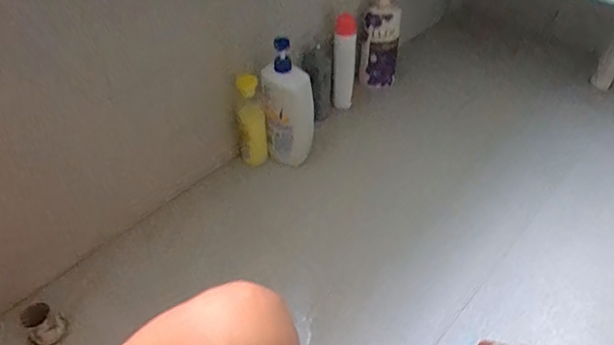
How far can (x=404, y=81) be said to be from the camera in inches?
52.88

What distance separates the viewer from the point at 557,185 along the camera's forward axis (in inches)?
42.39

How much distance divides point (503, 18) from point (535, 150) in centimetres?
37.9

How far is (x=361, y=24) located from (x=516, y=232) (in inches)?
23.28

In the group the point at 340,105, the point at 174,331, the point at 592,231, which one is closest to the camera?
the point at 174,331

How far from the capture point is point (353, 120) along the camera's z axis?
44.05 inches

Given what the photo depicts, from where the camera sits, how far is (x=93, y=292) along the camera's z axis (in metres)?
0.966

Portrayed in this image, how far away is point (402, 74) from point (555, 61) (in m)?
0.405

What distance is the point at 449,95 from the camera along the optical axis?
1.295 metres

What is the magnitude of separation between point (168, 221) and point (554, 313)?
75.0 centimetres

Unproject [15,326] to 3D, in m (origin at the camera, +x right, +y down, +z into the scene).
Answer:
(-0.465, 0.245, 0.773)

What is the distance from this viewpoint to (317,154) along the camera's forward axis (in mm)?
1100

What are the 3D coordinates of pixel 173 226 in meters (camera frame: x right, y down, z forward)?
(-0.279, 0.112, 1.015)

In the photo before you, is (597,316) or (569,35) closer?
(597,316)

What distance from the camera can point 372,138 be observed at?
3.724ft

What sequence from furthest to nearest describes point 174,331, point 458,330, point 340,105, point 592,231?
1. point 340,105
2. point 592,231
3. point 458,330
4. point 174,331

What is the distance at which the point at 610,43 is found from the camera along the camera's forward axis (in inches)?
49.22

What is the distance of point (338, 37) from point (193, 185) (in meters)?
0.477

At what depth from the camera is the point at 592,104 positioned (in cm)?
126.6

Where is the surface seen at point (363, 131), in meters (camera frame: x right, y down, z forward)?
(0.133, -0.096, 1.128)

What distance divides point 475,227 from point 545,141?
33.8cm

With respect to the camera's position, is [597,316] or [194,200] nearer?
[597,316]

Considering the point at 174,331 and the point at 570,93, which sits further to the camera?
the point at 570,93
